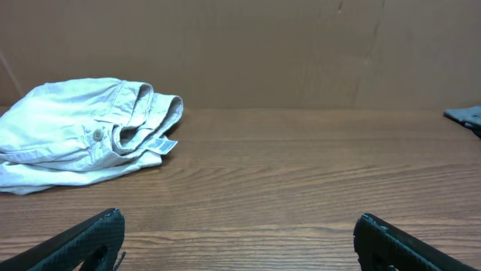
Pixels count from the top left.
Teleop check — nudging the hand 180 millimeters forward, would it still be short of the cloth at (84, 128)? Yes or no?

Yes

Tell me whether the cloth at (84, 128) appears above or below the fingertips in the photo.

Above

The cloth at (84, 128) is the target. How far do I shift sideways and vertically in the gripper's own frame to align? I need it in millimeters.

Left: 242 millimeters, down: 81 millimeters

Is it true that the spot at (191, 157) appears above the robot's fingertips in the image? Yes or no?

Yes

